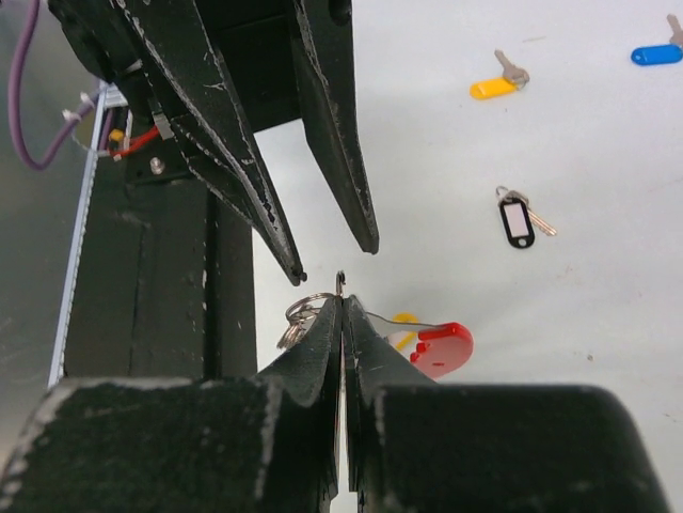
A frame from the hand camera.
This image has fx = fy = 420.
Input: Which is farther out, the small black-rimmed oval tag or the blue-tagged key?
Output: the blue-tagged key
Input: Does the small black-rimmed oval tag have a width larger than 0.35 inches? (Y/N)
Output: Y
